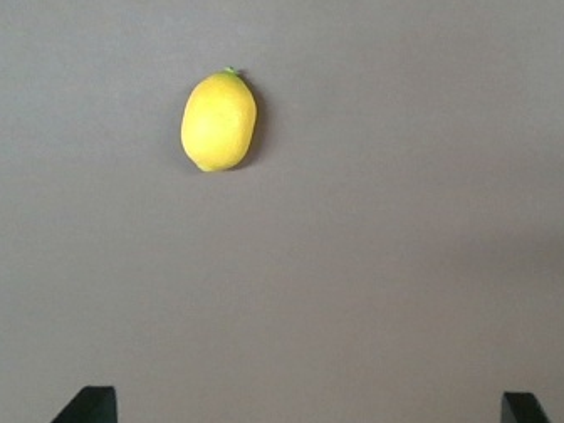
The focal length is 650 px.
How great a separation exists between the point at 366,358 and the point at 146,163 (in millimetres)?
283

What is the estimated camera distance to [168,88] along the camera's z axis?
618 millimetres

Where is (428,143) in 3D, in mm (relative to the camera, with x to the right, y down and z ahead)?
(137, -63, 593)

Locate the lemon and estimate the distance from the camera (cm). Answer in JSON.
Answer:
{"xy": [219, 121], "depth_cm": 56.2}

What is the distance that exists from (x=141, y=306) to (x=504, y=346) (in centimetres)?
35.5

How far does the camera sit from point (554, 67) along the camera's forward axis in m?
0.564

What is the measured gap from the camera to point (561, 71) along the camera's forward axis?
0.564 meters

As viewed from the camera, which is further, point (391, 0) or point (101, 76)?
point (101, 76)

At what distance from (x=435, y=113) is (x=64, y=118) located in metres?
0.350

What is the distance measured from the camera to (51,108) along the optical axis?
0.637 meters

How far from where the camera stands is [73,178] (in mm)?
646

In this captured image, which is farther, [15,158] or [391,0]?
[15,158]

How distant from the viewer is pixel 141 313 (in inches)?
26.04

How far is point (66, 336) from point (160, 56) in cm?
29.3

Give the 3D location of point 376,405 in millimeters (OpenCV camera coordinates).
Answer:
(94, 191, 644)

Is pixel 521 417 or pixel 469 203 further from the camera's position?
pixel 469 203

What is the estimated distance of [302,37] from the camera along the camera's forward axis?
592 millimetres

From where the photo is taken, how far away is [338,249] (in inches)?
24.50
